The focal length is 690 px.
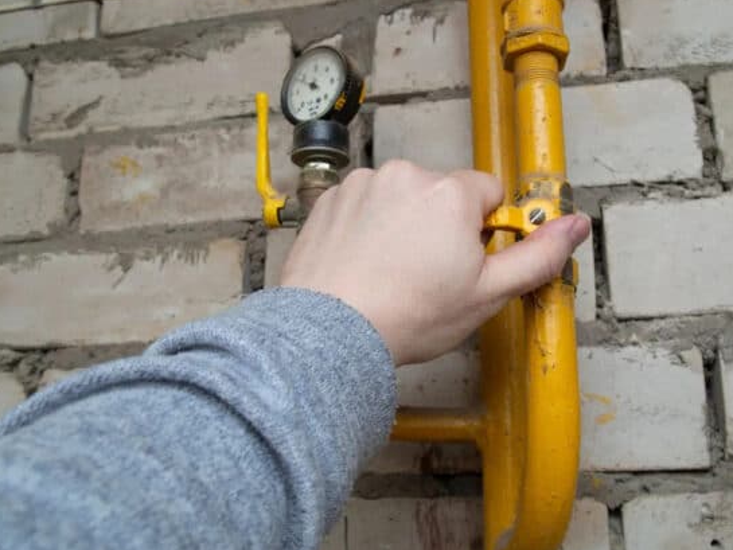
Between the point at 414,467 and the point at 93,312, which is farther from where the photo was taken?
the point at 93,312

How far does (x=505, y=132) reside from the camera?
763mm

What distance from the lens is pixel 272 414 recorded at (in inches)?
14.3

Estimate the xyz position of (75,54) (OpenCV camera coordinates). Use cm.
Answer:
(-43, -33, 106)

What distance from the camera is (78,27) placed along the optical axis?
1.06m

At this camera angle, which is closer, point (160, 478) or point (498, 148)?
point (160, 478)

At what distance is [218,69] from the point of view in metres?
0.98

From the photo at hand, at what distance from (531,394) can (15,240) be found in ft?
2.59

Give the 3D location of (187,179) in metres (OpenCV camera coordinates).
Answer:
(-0.25, -0.13, 0.96)

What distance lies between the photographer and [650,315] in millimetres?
777

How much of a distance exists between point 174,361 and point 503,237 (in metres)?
0.42

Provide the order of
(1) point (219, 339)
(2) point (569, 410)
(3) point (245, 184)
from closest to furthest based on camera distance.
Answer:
(1) point (219, 339) → (2) point (569, 410) → (3) point (245, 184)

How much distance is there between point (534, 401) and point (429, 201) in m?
0.19

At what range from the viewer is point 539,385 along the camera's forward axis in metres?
0.58

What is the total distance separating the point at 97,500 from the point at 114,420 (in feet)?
0.17

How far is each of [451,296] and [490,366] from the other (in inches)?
9.0

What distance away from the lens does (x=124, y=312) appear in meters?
0.94

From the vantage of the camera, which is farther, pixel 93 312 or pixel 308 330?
pixel 93 312

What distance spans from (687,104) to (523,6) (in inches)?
11.9

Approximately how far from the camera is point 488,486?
0.70m

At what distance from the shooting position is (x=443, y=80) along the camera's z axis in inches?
35.2

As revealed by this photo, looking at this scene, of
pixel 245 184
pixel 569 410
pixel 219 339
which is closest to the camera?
pixel 219 339

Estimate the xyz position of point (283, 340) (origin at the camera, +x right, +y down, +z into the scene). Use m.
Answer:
(-0.05, 0.04, 0.41)
